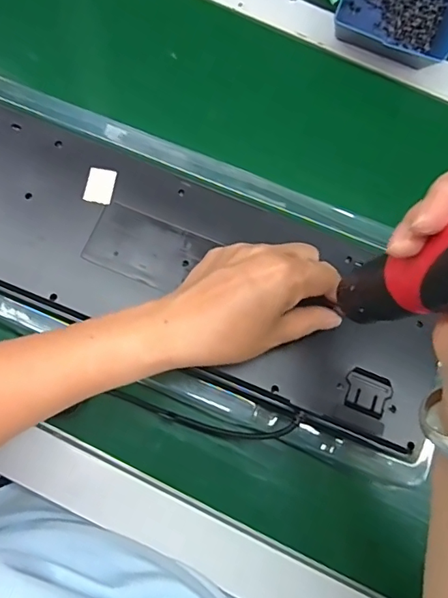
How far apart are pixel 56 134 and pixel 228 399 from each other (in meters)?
0.243

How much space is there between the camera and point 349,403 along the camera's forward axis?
354mm

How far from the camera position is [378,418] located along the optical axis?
353 mm

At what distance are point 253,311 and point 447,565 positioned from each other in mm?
163

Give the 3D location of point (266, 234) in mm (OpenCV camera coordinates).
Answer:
(31, -50, 374)

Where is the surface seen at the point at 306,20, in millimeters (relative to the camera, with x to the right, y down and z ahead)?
(77, -265, 465)

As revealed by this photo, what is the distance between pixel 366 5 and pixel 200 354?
0.386 m

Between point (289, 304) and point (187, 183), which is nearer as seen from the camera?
point (289, 304)

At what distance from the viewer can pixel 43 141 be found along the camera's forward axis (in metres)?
0.378

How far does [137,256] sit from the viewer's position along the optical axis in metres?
0.362

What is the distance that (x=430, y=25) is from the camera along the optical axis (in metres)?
0.461

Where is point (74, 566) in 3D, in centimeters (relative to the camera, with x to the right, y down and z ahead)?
(-9.0, 15.8, 30.2)

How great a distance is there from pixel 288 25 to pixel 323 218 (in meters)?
0.217

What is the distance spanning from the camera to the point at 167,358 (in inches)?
11.21

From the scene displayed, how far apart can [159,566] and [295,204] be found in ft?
0.882

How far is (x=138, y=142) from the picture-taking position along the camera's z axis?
0.394 meters

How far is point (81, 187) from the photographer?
372 millimetres

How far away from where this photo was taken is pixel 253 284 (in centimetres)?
29.3

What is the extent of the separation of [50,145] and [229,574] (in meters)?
0.386

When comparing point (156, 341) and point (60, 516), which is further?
point (60, 516)
